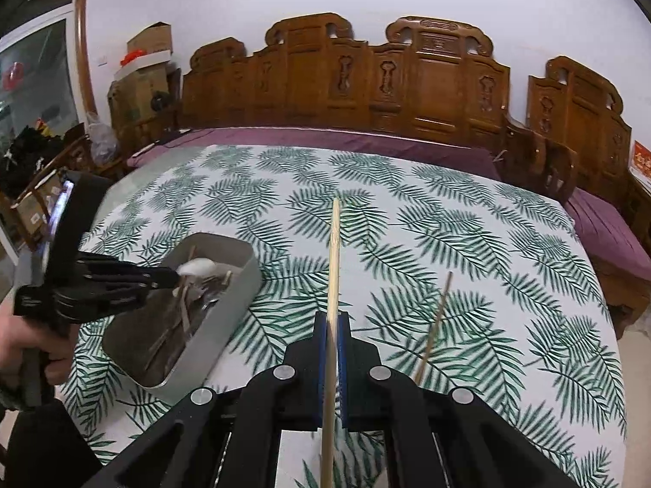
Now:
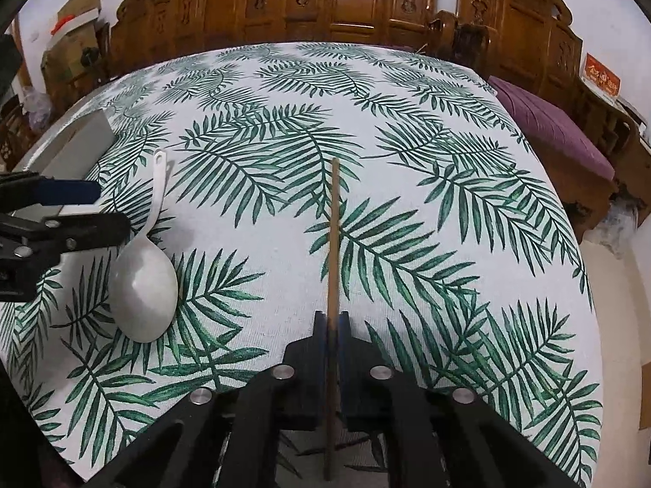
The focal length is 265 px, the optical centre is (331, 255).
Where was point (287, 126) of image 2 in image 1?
[468, 326]
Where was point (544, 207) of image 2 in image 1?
[611, 377]
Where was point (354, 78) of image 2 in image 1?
[492, 245]
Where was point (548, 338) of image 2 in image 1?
[598, 466]
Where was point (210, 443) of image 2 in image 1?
on the gripper
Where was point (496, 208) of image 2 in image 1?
[587, 391]
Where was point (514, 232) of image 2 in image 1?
[594, 406]
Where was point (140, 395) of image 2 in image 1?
out of view
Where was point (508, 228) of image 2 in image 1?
[591, 405]
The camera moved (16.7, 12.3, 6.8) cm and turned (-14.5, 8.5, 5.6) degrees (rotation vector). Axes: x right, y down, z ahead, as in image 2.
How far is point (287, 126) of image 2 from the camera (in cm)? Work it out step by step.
In image 1: (468, 326)
Lens distortion: too large to triangulate
Estimated depth ≈ 23.7 cm
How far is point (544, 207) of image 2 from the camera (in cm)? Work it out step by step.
In image 1: (611, 377)
Lens distortion: too large to triangulate
Estimated depth ≈ 18.7 cm
